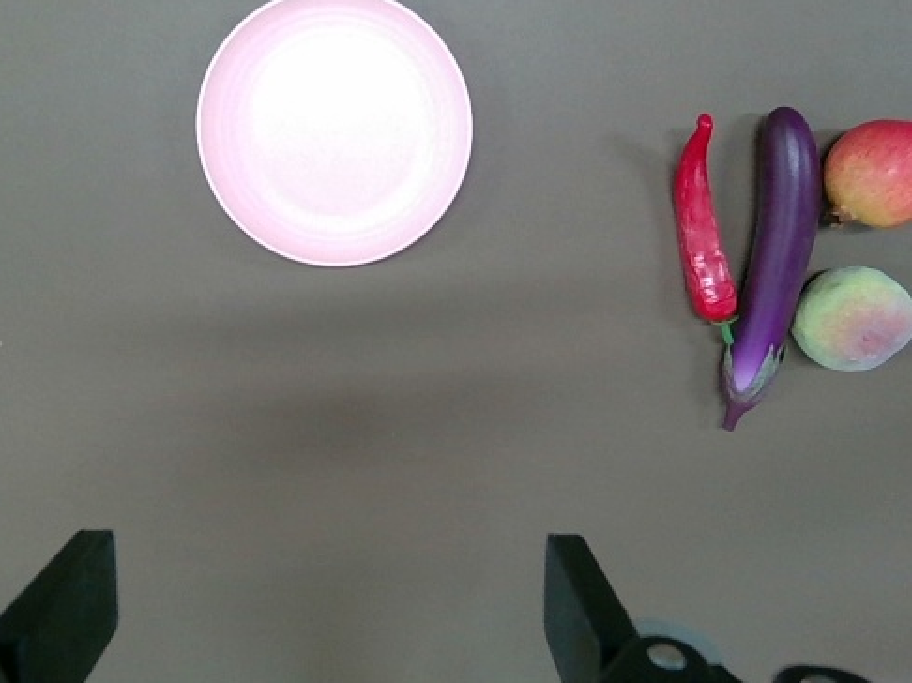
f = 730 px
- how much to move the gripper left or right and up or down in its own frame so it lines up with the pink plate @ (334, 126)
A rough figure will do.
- It's 0.02m to the left and 0.14m up in the gripper's frame.
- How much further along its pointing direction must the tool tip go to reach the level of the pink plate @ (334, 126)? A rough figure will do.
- It's 0.39m.
